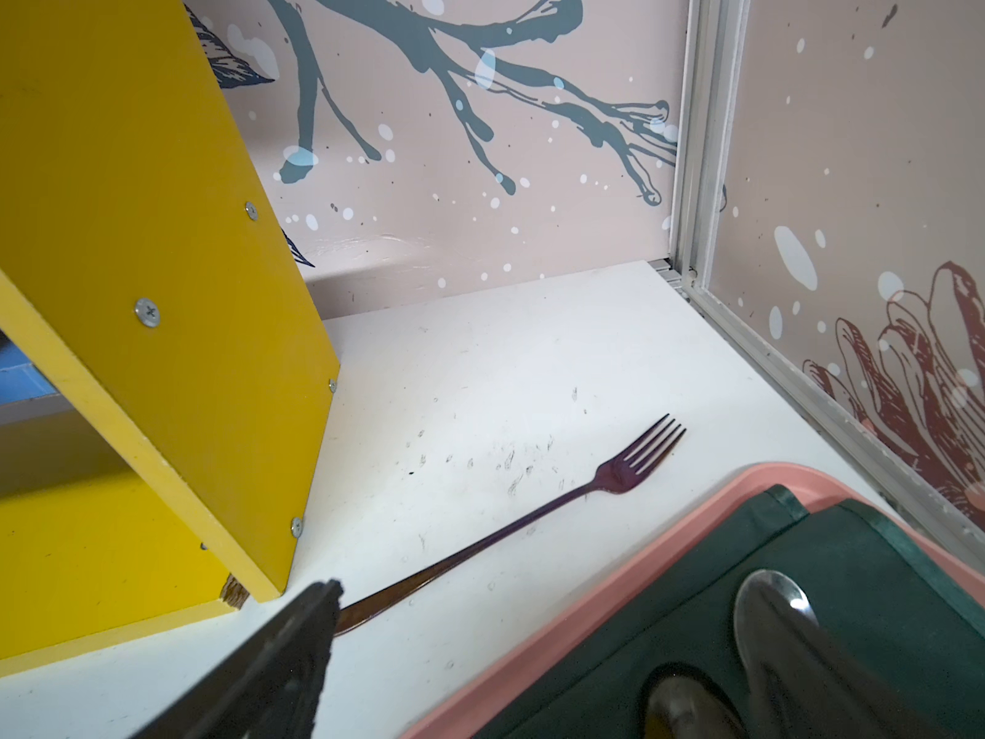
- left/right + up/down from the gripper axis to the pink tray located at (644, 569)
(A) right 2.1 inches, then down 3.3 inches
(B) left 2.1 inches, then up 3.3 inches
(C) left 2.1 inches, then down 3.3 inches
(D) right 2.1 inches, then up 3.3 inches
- (A)
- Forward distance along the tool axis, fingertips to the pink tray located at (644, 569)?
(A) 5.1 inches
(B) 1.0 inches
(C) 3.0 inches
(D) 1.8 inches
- (C)
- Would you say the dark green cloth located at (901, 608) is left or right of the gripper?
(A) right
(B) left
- (A)
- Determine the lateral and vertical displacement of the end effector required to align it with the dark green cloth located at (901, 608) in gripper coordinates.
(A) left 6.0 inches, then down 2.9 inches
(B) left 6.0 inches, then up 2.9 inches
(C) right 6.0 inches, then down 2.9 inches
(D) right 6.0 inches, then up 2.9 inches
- (C)
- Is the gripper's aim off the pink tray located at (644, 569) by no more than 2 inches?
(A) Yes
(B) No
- (B)
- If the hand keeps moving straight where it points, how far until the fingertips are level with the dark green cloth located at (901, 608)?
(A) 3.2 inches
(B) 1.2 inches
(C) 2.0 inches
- (C)
